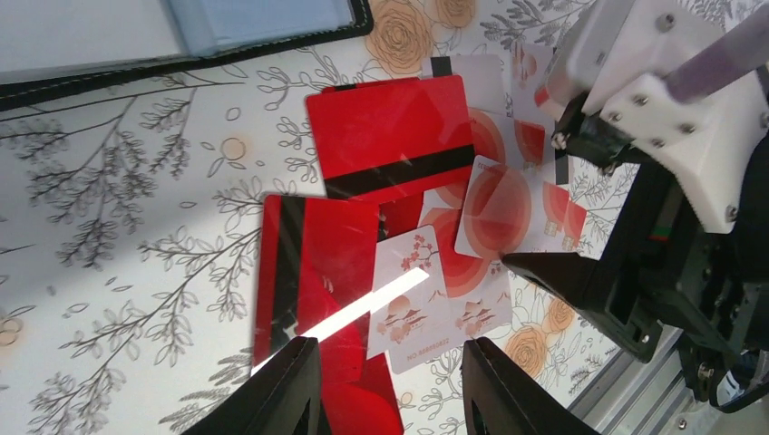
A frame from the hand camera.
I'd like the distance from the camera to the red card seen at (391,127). Roughly 19 cm
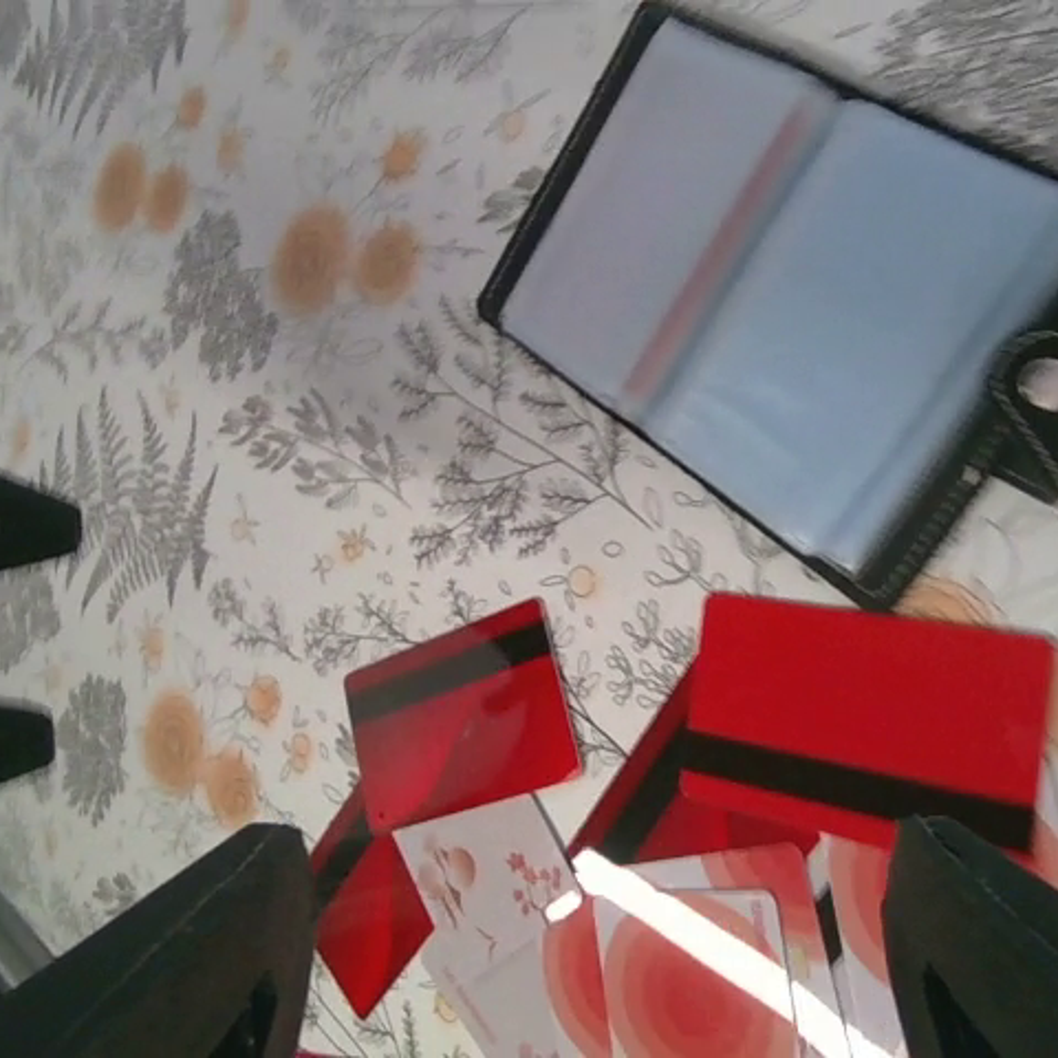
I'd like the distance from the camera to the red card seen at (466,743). Roughly 29 cm
